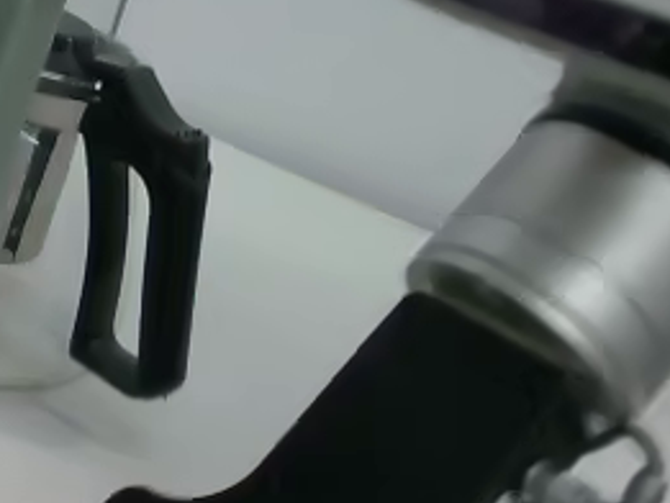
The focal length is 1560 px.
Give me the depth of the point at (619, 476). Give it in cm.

About 66.4 cm

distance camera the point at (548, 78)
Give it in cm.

About 88.9 cm

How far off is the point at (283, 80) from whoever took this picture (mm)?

About 926 mm

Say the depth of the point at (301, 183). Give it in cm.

About 91.8 cm

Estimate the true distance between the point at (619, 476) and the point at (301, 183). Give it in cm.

About 31.6 cm

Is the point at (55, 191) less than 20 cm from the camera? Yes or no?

No

